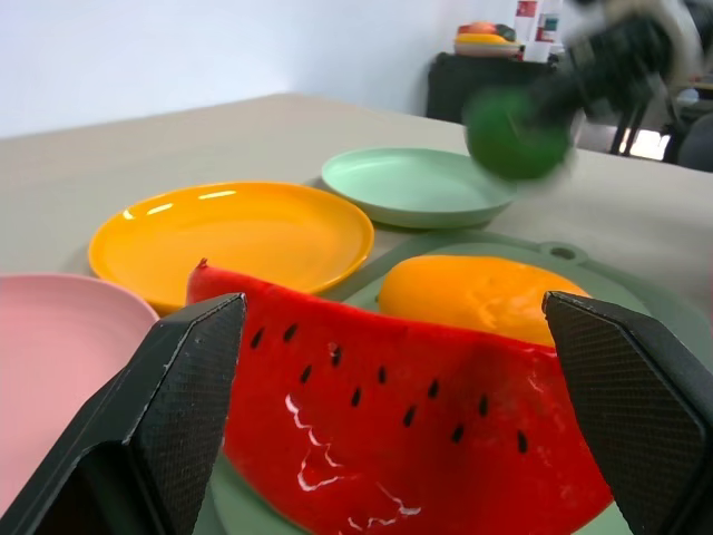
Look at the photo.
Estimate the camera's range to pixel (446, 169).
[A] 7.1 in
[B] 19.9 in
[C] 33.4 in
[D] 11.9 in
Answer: B
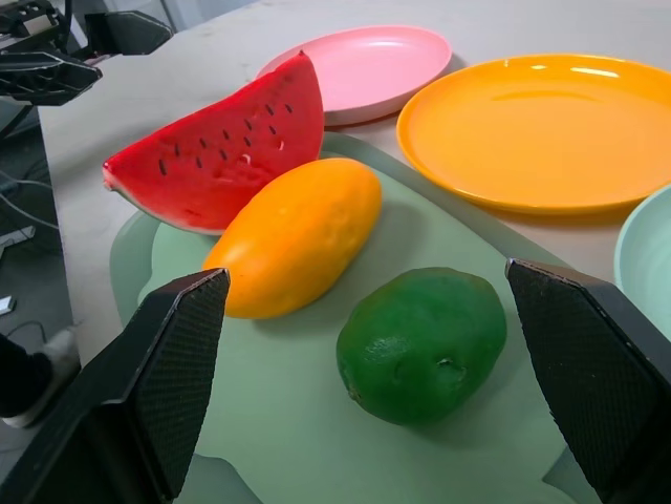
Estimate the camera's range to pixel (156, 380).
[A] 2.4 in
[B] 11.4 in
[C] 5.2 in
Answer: A
